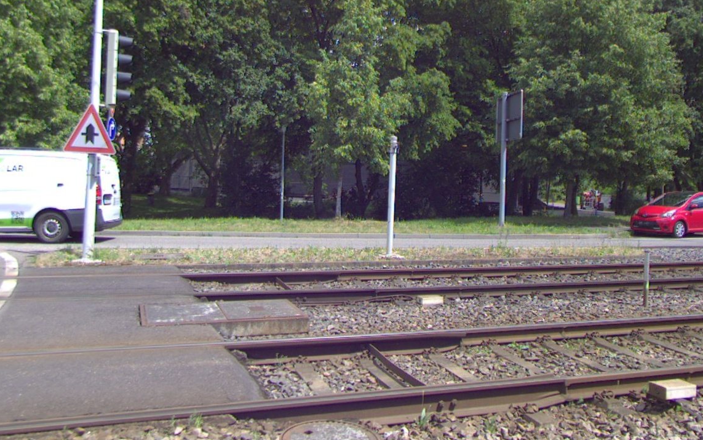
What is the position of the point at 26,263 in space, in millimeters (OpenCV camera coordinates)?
(-4466, 571, 8251)

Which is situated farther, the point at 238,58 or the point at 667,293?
the point at 238,58

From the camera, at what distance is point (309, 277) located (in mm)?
9075

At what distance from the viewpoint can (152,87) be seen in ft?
66.7

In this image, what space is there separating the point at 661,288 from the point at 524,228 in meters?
8.38

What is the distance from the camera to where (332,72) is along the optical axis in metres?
18.2

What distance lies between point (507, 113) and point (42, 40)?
569 inches

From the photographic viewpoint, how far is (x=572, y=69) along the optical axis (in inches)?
813

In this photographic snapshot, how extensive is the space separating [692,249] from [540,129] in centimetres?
898

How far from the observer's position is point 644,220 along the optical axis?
2007cm

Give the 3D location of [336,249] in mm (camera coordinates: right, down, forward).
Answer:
(-271, 492, 10779)

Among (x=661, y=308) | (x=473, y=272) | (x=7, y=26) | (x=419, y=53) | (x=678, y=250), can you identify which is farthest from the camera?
(x=419, y=53)

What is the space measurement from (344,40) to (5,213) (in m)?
10.5

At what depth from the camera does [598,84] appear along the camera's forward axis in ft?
67.6

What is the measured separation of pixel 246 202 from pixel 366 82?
10.8 meters

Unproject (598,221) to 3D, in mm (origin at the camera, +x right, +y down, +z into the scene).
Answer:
(8456, 45, 21095)

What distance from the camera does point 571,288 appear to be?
8920mm

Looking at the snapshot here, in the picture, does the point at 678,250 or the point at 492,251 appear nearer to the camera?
the point at 492,251

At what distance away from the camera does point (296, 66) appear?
77.3ft

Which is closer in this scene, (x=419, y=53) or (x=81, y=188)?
(x=81, y=188)

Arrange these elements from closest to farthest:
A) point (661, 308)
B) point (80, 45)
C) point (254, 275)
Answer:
point (661, 308) < point (254, 275) < point (80, 45)

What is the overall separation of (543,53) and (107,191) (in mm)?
16000

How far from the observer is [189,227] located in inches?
598
